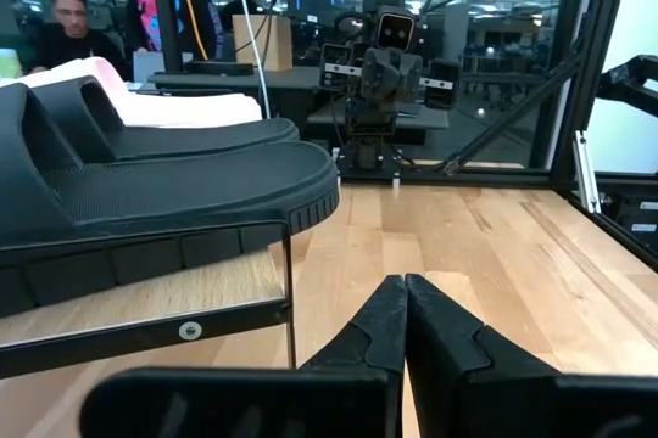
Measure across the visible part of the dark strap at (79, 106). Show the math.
True span ≈ 4.2 cm
Opposite edges: (61, 82), (111, 150)
Span in pixels = sqrt((111 - 61)^2 + (150 - 82)^2) = 84 px
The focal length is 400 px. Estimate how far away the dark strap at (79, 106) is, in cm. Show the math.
Distance from the camera = focal length * true span / span in pixels = 400 * 4.2 / 84 = 20.0 cm
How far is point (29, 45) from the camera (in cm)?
205.4
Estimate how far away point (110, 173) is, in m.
0.184
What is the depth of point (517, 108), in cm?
67.8
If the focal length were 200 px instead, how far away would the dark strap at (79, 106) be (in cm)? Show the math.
Distance from the camera = focal length * true span / span in pixels = 200 * 4.2 / 84 = 10.0 cm
